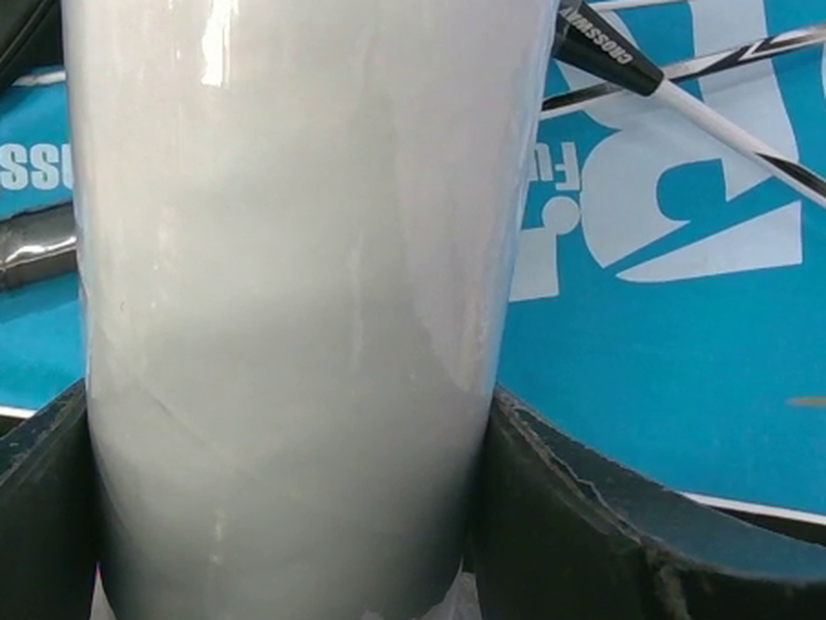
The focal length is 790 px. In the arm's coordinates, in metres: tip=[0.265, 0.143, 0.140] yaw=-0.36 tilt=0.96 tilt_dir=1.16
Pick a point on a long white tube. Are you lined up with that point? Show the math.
Long white tube: pixel (303, 192)
Spot straight below the gripper: (288, 392)
Gap right in the image ≈ -0.002 m
Gap up in the image ≈ 0.024 m
Image right, in the arm's axes = (cos(yaw), sin(yaw)) = (cos(-0.36), sin(-0.36)) = (0.936, -0.352)
Image up, in the arm's axes = (-sin(yaw), cos(yaw)) = (0.352, 0.936)
Move = gap right × image right + gap up × image up = -0.002 × (0.936, -0.352) + 0.024 × (0.352, 0.936) = (0.007, 0.023) m
Target = tip + move = (0.265, 0.143) + (0.007, 0.023) = (0.272, 0.166) m
Distance to move = √(0.007² + 0.023²) = 0.024 m
Lined up (within 0.02 m)? 0.024 ≥ 0.02, so no
